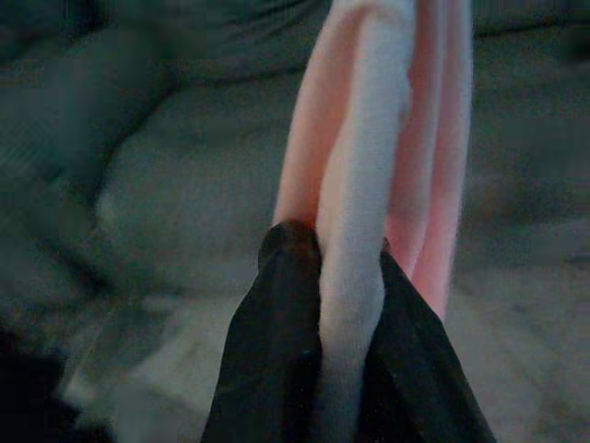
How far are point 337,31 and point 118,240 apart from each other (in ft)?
2.335

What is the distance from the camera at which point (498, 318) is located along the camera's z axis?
849 millimetres

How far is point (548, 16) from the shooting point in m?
0.897

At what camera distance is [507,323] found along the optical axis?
84.1cm

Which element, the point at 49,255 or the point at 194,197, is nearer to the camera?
the point at 194,197

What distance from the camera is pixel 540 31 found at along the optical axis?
87.0 cm

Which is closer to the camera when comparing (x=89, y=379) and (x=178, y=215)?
(x=178, y=215)

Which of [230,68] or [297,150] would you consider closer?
[297,150]

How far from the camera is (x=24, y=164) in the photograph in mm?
606

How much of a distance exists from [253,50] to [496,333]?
897 mm

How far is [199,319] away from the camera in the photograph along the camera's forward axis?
0.926m

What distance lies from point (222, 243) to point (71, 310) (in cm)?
60.9

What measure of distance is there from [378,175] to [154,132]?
2.681ft

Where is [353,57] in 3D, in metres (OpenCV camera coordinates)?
(0.011, -0.031, 0.071)

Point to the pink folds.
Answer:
(364, 185)

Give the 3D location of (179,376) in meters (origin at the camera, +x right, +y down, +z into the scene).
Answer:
(-0.268, 0.358, 0.843)

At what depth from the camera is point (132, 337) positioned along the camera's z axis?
3.021ft

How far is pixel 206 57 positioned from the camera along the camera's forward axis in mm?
938
